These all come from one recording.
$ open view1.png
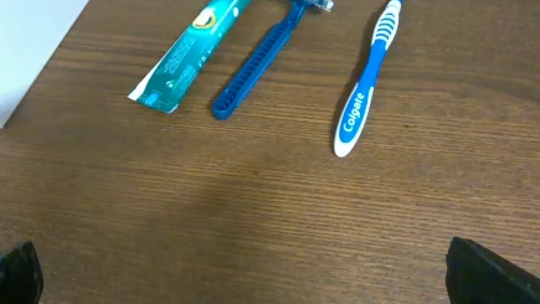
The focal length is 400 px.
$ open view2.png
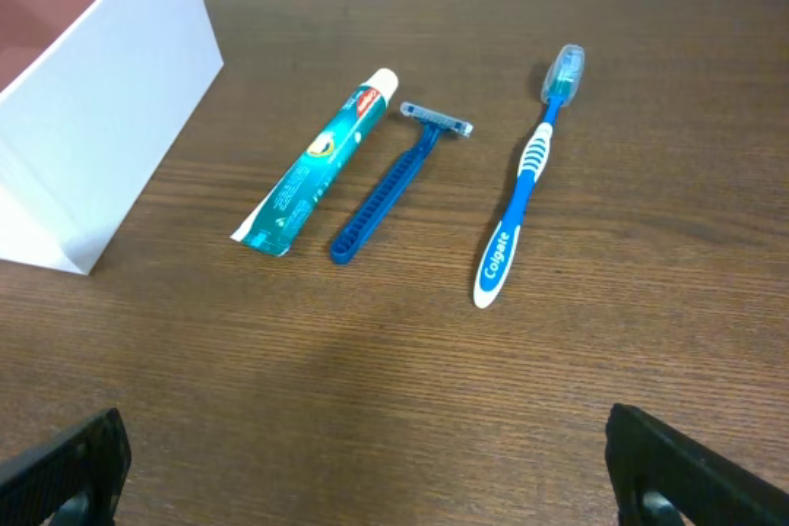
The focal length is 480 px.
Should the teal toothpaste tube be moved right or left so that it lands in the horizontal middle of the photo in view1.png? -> right
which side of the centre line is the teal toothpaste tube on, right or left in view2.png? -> left
